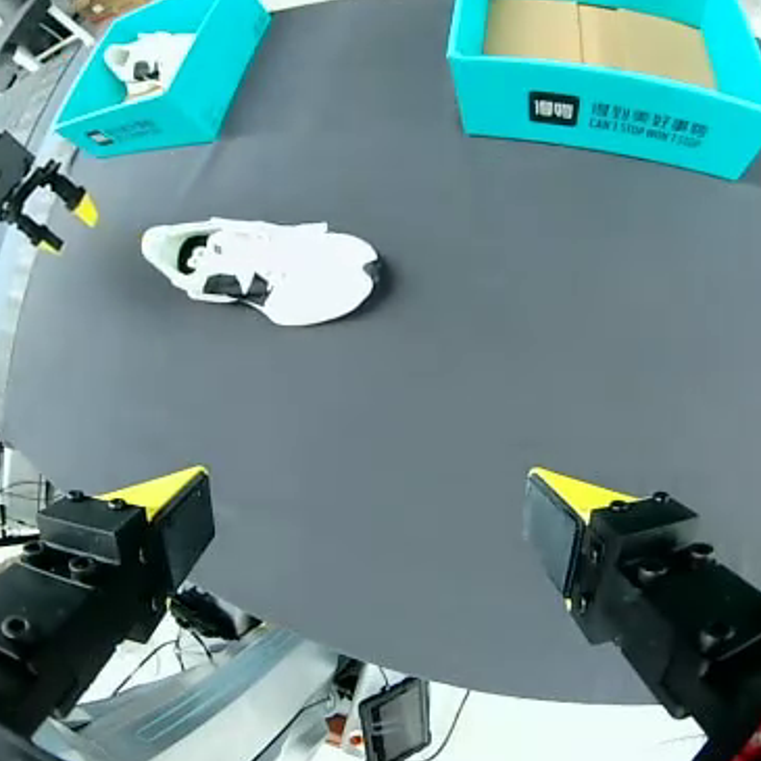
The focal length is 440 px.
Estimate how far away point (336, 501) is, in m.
0.463
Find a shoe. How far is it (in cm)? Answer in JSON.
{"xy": [307, 274], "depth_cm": 46.6}
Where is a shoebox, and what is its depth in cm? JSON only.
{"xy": [603, 44], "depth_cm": 47.1}
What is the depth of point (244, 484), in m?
0.501
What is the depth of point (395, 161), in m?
0.531
